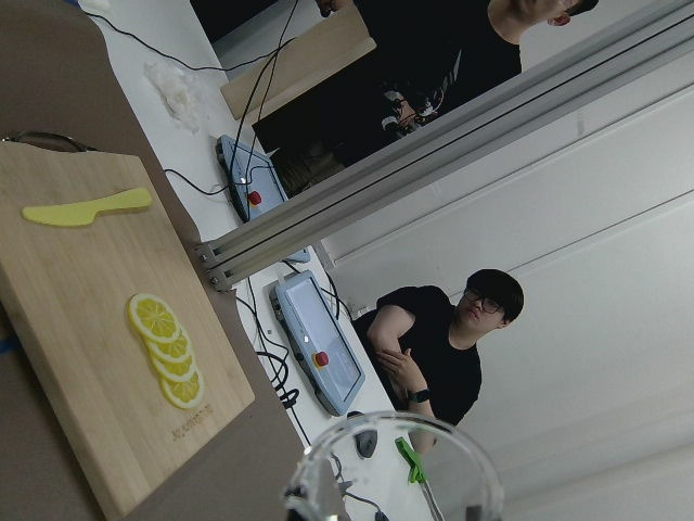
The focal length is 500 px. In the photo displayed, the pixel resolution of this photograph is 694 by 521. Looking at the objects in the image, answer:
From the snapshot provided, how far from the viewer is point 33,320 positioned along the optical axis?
1.272 ft

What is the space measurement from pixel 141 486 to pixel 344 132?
1303 mm

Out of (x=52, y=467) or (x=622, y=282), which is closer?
(x=52, y=467)

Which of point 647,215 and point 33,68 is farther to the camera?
point 647,215

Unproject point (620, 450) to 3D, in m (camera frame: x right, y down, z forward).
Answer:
(1.185, 0.836, 2.175)

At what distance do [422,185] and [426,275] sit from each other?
2004mm

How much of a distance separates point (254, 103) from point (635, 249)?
1.899 metres

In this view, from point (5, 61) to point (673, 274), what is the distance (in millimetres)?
2564

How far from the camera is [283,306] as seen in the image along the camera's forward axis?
0.994 m

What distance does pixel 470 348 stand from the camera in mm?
1713

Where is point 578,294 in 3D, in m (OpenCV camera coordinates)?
(1.094, 0.170, 2.383)

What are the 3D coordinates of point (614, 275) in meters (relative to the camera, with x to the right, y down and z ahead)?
(1.239, 0.076, 2.333)

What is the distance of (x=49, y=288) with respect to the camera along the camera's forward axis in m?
0.413

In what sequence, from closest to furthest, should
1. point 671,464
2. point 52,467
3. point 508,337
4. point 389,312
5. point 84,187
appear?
1. point 52,467
2. point 84,187
3. point 389,312
4. point 671,464
5. point 508,337

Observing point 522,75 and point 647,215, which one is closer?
point 522,75

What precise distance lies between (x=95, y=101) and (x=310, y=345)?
591 mm

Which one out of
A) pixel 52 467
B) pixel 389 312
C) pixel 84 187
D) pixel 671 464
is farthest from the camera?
pixel 671 464

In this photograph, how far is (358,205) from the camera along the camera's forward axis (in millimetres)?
587

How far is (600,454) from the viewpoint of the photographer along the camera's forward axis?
220.4 centimetres

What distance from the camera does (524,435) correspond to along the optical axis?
255.8cm

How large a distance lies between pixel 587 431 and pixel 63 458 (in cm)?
262.9

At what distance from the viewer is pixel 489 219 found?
7.930 feet

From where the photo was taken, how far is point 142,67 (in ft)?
3.161
